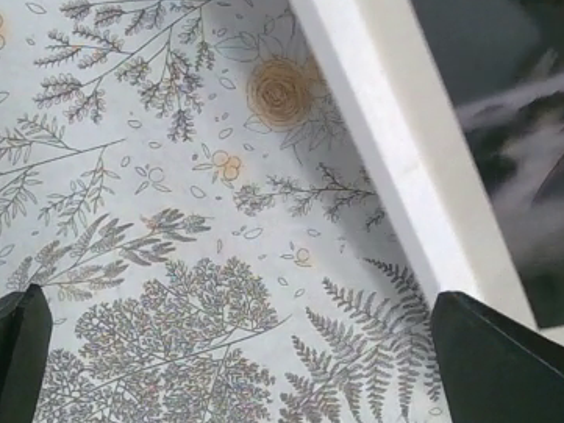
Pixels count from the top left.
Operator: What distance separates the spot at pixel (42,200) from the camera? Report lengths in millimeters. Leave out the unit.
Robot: 335
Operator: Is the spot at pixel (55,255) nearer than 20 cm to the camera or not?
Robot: No.
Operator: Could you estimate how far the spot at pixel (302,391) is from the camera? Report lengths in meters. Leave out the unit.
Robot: 0.381
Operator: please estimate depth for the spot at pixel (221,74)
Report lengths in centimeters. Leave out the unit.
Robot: 37.0
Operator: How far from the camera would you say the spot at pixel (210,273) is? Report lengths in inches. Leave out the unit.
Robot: 14.3
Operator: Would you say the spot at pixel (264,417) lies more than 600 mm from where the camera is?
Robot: No.
